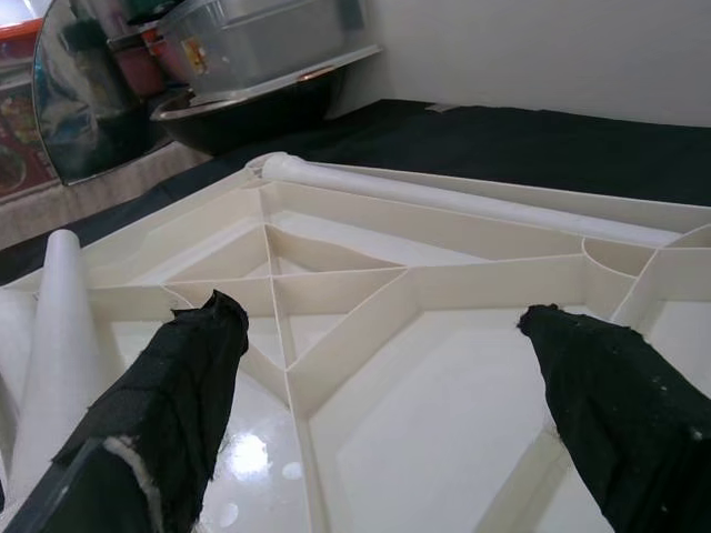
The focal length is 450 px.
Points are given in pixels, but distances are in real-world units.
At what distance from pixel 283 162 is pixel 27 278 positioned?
0.267m

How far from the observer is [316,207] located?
438 millimetres

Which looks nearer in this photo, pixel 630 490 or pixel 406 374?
pixel 630 490

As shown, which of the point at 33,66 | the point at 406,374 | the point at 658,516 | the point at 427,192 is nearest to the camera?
the point at 658,516

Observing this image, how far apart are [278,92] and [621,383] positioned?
2.374 feet

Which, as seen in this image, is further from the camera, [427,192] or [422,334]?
[427,192]

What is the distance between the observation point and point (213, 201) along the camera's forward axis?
45.9 cm

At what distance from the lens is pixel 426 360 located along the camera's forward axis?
238 mm

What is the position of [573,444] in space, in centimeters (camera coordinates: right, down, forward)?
(3.9, 3.2, 8.1)

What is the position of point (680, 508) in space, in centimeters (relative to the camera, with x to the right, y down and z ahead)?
(4.4, 3.3, 6.2)

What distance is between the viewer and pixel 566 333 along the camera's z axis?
0.085 metres

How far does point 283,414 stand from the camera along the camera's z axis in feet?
0.739

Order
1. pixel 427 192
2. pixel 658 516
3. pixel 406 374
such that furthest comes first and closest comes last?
pixel 427 192, pixel 406 374, pixel 658 516

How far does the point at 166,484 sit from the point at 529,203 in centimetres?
31.1

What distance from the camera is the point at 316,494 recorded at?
18.2 cm

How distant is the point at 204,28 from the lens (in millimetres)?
691

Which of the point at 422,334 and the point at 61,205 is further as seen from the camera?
the point at 61,205

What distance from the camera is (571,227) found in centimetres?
27.8

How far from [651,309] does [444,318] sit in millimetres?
103

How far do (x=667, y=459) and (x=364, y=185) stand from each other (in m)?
0.365

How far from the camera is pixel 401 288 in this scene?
270 mm

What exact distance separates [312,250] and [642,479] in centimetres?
31.3

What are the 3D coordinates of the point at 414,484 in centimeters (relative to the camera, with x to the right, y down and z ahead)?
(2.2, 8.6, 18.0)
